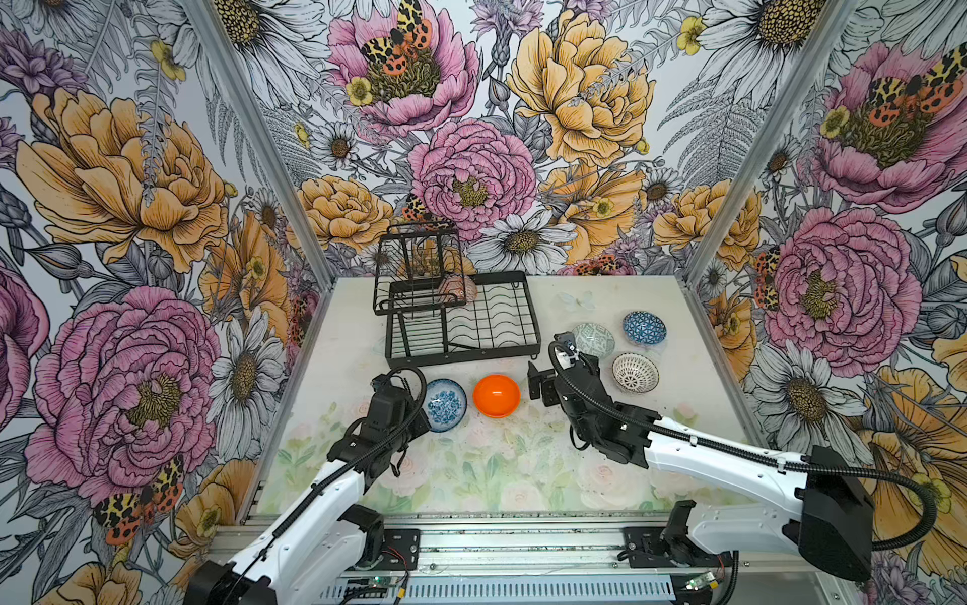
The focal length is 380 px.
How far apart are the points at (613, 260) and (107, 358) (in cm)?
118.7
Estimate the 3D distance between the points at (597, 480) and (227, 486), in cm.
79.0
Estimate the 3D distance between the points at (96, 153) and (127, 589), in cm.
65.2
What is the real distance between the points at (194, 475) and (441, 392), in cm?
49.0
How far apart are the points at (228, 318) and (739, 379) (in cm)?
127.1
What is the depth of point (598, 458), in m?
0.88
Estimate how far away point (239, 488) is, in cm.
84.4
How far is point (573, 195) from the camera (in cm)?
105.2
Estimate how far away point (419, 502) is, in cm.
81.2
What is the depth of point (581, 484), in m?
0.84
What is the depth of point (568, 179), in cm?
101.5
